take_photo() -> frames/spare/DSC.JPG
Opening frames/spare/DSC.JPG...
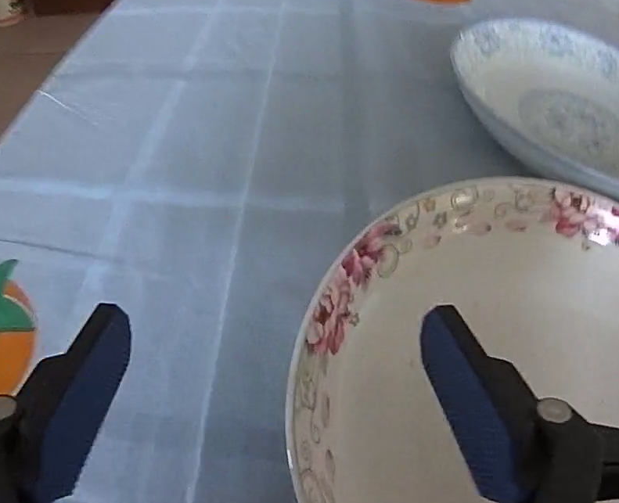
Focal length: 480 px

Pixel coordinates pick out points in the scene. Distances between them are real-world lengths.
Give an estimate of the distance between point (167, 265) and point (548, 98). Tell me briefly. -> About 9.5 inches.
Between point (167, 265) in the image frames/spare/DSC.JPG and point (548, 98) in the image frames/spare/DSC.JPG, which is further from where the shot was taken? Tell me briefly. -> I'd go with point (548, 98) in the image frames/spare/DSC.JPG.
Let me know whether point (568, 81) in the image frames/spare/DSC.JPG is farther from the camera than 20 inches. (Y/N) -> N
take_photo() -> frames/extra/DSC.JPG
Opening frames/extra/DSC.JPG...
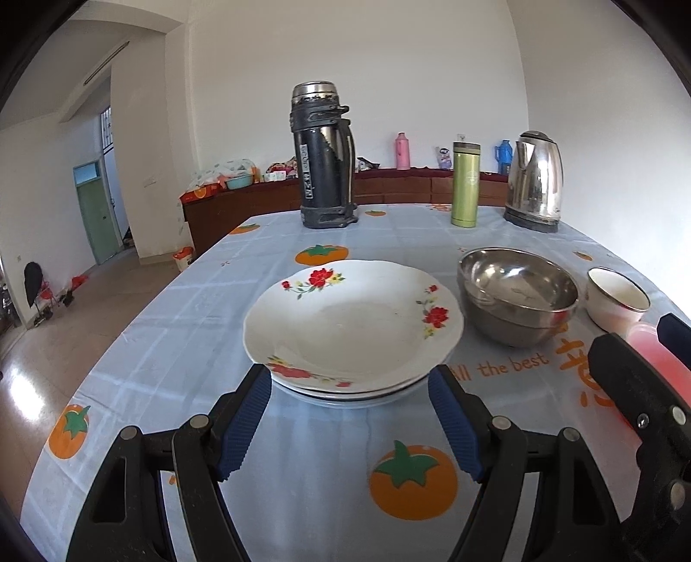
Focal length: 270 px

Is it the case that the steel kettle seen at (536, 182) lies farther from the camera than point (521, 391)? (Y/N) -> Y
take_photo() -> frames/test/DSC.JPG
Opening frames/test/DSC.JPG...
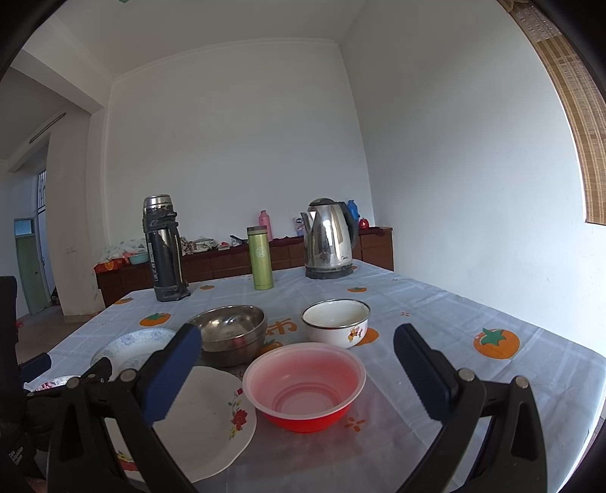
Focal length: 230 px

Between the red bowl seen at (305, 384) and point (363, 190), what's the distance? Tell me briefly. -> ~115.2 inches
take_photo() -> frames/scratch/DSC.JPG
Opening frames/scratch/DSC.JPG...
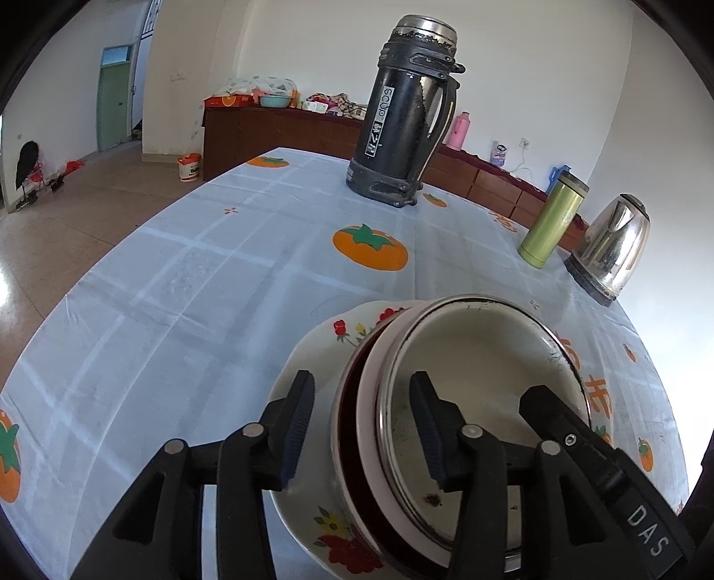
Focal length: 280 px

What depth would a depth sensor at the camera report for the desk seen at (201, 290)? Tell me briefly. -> It's 8.0 inches away.
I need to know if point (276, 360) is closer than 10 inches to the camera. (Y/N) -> Y
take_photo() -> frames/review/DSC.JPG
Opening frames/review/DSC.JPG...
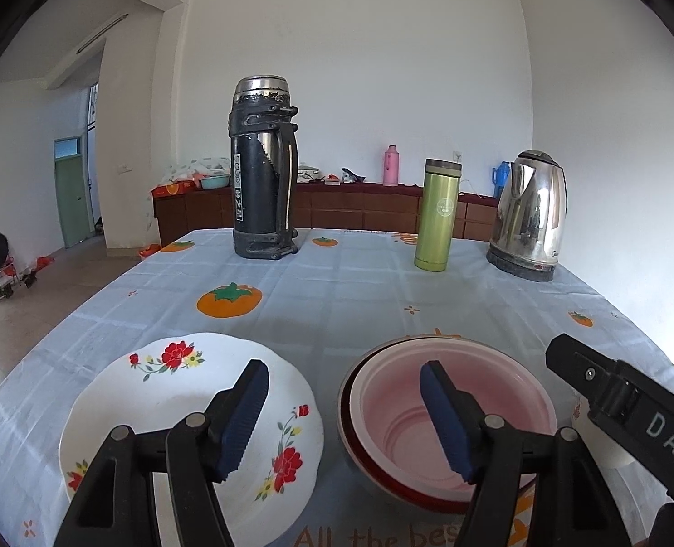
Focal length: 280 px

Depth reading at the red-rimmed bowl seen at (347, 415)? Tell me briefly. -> Depth: 4.8 inches.
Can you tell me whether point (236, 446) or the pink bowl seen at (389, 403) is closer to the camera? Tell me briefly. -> Going with point (236, 446).
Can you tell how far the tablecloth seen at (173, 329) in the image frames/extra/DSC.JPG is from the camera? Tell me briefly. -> Somewhere near 11.1 inches.
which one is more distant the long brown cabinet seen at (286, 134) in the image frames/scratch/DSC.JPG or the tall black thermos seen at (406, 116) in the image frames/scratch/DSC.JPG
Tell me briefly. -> The long brown cabinet sits farther back.
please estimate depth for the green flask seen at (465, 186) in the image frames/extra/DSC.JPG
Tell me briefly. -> I'd say 18.9 inches.
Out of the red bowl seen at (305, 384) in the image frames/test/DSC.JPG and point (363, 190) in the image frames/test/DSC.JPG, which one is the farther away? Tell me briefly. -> The more distant is point (363, 190) in the image frames/test/DSC.JPG.
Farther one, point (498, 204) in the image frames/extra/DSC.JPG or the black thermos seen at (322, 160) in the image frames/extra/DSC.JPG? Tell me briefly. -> I think point (498, 204) in the image frames/extra/DSC.JPG.
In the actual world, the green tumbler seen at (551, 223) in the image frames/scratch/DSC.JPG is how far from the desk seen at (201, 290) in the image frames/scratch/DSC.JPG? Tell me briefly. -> The distance is about 20.1 inches.
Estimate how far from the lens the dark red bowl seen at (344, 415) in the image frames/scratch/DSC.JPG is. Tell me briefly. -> That's 3.7 inches.
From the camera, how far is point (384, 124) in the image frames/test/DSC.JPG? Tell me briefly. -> The depth is 85.0 inches.
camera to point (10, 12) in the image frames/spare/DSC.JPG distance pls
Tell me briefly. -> Point (10, 12) in the image frames/spare/DSC.JPG sits about 85.2 inches away.
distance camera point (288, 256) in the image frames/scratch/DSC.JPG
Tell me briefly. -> Estimated at 10.3 inches.
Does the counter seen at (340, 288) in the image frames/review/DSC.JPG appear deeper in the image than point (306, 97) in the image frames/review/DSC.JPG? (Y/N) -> N
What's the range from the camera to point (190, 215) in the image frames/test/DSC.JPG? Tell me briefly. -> Point (190, 215) in the image frames/test/DSC.JPG sits about 100.6 inches away.
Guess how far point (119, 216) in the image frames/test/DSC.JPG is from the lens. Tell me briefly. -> 93.8 inches from the camera.
